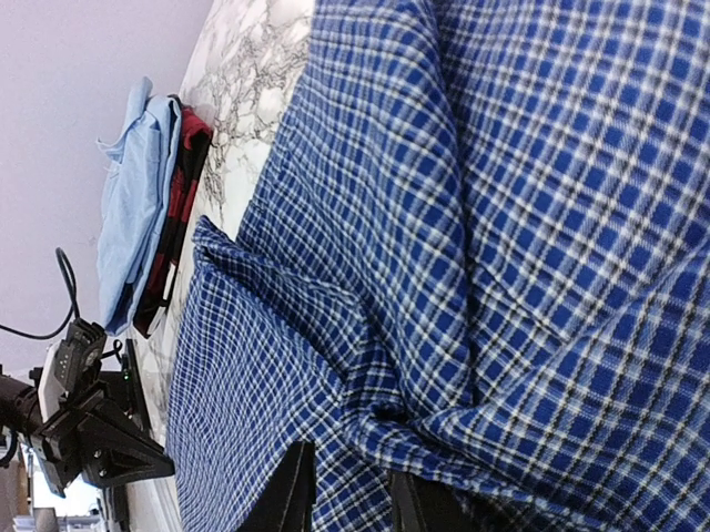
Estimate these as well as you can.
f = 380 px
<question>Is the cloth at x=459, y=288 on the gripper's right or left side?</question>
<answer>Right.</answer>
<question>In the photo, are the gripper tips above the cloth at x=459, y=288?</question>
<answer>No.</answer>
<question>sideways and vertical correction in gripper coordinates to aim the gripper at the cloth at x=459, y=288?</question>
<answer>Right by 0.025 meters and up by 0.045 meters.</answer>
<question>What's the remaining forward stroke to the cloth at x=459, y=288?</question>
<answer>0.012 meters.</answer>
